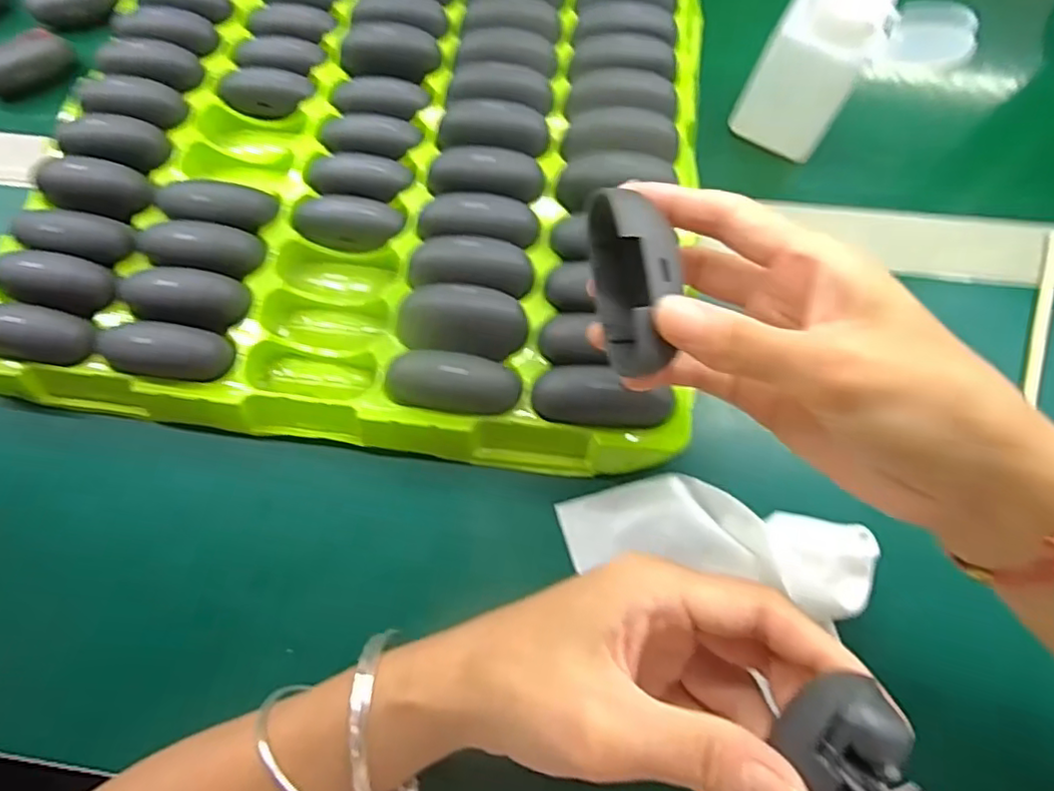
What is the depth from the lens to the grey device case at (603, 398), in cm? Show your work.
Opposite edges: (532, 392), (675, 404)
True size across the view ≈ 7.0 cm
Size in the image = sqrt((675 - 532)^2 + (404 - 392)^2) = 144 px
Focal length ≈ 620 px
Distance from the camera = focal length * true size / size in the image = 620 * 7.0 / 144 = 30.1 cm
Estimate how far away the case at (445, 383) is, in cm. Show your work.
Opposite edges: (387, 373), (521, 393)
True size across the view ≈ 6.6 cm
Size in the image = sqrt((521 - 387)^2 + (393 - 373)^2) = 135 px
Distance from the camera = focal length * true size / size in the image = 620 * 6.6 / 135 = 30.3 cm
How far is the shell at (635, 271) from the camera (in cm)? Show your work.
Opposite edges: (630, 190), (646, 377)
True size across the view ≈ 6.8 cm
Size in the image = sqrt((646 - 630)^2 + (377 - 190)^2) = 188 px
Distance from the camera = focal length * true size / size in the image = 620 * 6.8 / 188 = 22.4 cm
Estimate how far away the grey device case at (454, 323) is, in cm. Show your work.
Opposite edges: (399, 311), (528, 329)
True size across the view ≈ 6.7 cm
Size in the image = sqrt((528 - 399)^2 + (329 - 311)^2) = 130 px
Distance from the camera = focal length * true size / size in the image = 620 * 6.7 / 130 = 32.0 cm
